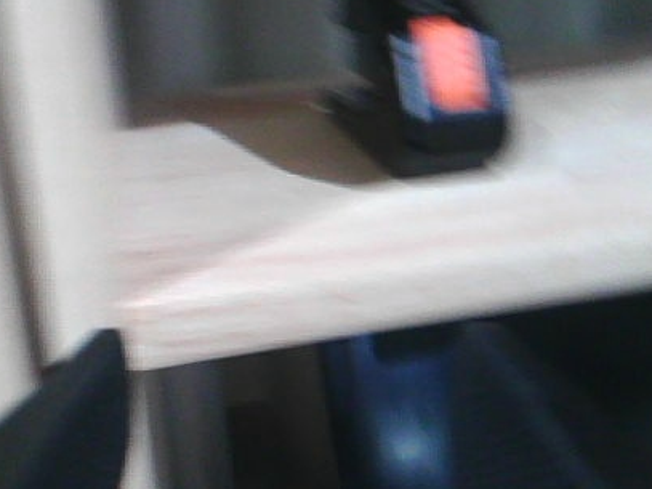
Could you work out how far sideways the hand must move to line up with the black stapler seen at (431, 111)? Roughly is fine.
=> 5 centimetres to the right
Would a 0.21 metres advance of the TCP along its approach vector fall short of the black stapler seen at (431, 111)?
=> no
